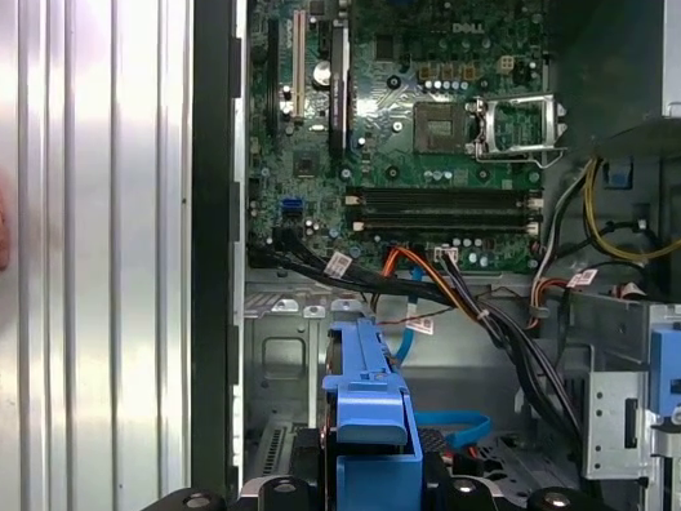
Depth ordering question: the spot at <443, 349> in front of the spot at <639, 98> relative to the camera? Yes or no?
No

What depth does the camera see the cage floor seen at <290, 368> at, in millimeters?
437 millimeters

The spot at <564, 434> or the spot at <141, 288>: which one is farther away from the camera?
The spot at <141, 288>

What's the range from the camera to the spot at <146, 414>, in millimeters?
439 millimeters

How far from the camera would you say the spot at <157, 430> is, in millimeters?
439 millimeters

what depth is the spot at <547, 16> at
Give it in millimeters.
426 millimeters

